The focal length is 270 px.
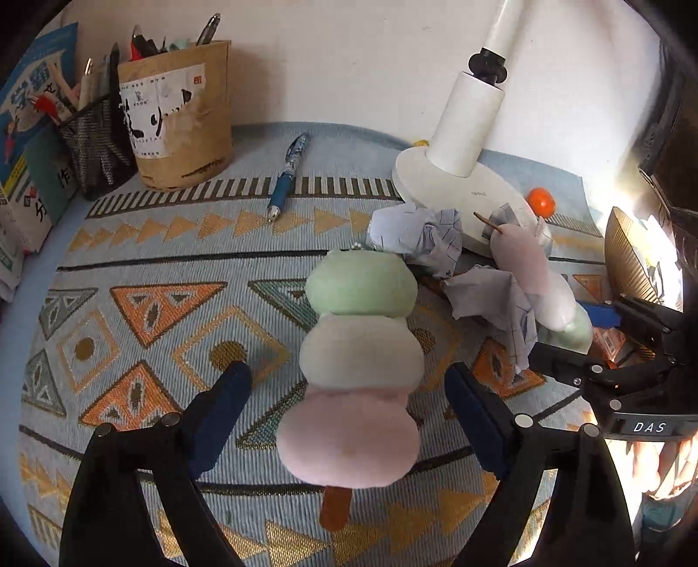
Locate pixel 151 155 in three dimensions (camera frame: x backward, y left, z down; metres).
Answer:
(-0.149, 0.153, -0.107)

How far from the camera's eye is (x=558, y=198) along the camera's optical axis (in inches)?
11.83

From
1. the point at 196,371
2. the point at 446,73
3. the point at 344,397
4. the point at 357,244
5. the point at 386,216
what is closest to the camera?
the point at 344,397

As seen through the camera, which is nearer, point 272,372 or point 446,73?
point 272,372

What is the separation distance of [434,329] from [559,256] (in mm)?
205

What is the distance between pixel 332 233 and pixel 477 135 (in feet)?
0.543

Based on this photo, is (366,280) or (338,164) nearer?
(366,280)

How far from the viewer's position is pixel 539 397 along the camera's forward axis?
0.428ft

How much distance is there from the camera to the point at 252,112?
8.83 inches

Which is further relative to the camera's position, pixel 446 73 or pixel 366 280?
pixel 446 73

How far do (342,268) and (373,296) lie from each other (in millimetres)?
19

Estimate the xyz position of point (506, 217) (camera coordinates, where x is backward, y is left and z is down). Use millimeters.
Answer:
(-170, -120, -55)

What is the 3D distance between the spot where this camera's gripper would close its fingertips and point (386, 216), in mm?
80

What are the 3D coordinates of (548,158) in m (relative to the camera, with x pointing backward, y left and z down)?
(-0.293, -0.319, -0.210)

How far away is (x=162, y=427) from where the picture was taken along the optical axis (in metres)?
0.060

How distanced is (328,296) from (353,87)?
234 millimetres

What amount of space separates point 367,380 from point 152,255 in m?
0.158

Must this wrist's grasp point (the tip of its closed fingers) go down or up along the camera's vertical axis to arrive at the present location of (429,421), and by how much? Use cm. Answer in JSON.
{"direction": "down", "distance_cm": 3.0}

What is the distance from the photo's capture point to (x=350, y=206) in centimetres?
19.7

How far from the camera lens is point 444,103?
0.234 m

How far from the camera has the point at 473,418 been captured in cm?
8.1

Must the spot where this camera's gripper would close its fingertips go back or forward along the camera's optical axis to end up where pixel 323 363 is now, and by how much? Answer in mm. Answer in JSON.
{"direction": "back", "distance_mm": 37}

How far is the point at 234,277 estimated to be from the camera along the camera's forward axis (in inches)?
5.80

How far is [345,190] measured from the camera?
0.683 feet

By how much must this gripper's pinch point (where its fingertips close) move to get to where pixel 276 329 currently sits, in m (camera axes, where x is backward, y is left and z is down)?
(-0.003, 0.035, -0.015)

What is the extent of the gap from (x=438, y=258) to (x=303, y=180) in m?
0.132

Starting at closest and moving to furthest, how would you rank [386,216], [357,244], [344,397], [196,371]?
[344,397] < [196,371] < [386,216] < [357,244]
